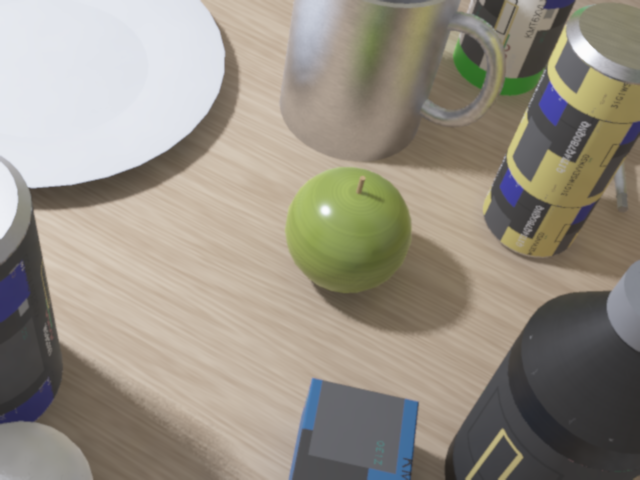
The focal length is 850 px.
Which is farther out, the spot at pixel (x=192, y=99) or the spot at pixel (x=385, y=6)?
the spot at pixel (x=192, y=99)
Say the depth of the can at pixel (x=570, y=134). (in cm) No need to be exact.
roughly 39 cm
What is the direct line distance between the mug at pixel (x=376, y=73) and the spot at pixel (x=618, y=202)? (in cm) No need to be exact.
roughly 16 cm
camera to the mug at pixel (x=376, y=73) distance pls
(in cm) No need to be exact.
roughly 44 cm
